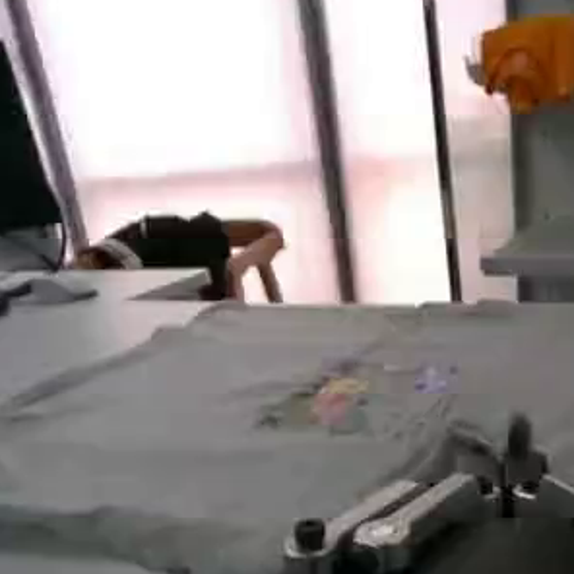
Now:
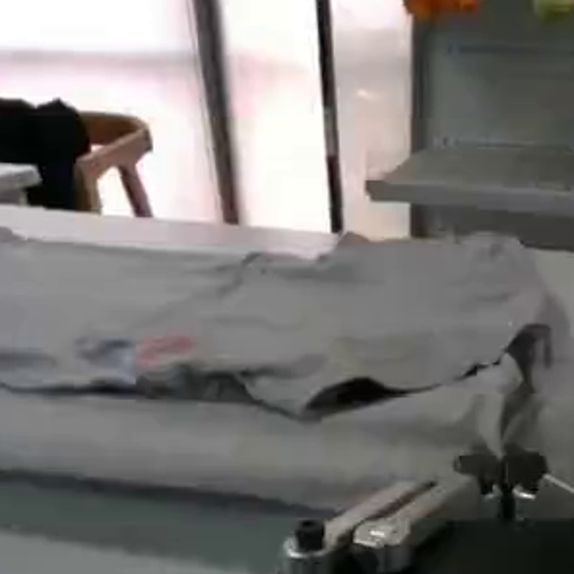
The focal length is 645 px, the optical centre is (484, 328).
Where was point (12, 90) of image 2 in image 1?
[169, 207]
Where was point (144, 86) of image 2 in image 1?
[274, 193]
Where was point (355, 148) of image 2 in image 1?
[470, 230]
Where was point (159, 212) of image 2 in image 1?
[290, 300]
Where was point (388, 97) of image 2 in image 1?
[493, 185]
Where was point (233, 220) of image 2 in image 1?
[353, 305]
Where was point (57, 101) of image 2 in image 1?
[204, 214]
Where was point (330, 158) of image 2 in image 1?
[449, 241]
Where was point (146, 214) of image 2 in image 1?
[281, 304]
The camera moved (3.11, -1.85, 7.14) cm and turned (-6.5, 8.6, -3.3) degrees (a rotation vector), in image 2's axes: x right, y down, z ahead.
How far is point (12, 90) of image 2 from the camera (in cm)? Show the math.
In image 1: (169, 207)
Lens distortion: too large to triangulate
Depth by eye: about 198.4 cm
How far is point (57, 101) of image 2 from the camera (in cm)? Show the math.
In image 1: (204, 214)
Lens distortion: too large to triangulate
Depth by eye: about 173.6 cm
